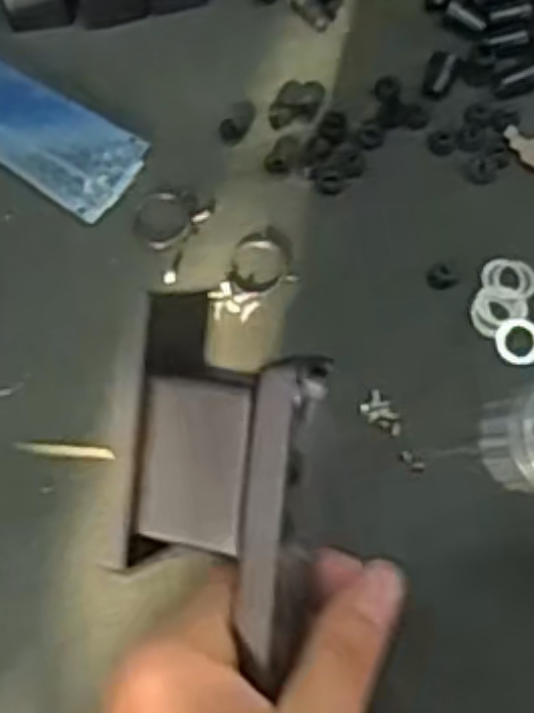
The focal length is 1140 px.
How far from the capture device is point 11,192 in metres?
0.494

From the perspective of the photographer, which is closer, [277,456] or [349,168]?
[277,456]

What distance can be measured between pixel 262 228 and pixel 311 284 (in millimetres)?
33

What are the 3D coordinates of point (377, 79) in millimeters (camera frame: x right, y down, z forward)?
(50, -125, 504)

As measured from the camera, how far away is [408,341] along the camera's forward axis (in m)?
0.468

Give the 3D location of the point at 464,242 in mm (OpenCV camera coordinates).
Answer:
(84, -49, 480)

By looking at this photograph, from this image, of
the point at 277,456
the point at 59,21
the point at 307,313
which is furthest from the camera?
the point at 59,21

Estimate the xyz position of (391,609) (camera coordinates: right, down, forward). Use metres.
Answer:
(0.038, 0.077, 0.351)

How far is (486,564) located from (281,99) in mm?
215

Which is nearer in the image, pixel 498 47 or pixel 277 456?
pixel 277 456

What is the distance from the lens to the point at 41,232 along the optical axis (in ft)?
1.596

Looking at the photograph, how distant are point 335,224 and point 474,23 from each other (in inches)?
4.57

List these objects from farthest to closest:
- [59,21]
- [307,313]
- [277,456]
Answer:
[59,21]
[307,313]
[277,456]

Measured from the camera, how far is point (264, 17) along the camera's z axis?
51.4cm

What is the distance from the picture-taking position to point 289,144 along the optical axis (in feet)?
1.625

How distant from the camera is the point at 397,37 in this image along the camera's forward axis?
1.671 feet

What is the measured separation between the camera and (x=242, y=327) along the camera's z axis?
47.0 centimetres

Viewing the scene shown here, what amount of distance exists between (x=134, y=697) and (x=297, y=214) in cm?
23.2

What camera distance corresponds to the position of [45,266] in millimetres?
481

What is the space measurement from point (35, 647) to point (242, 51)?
0.268m

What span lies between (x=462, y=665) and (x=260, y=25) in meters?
0.290

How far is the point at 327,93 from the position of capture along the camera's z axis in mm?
503

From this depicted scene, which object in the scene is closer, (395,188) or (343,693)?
(343,693)
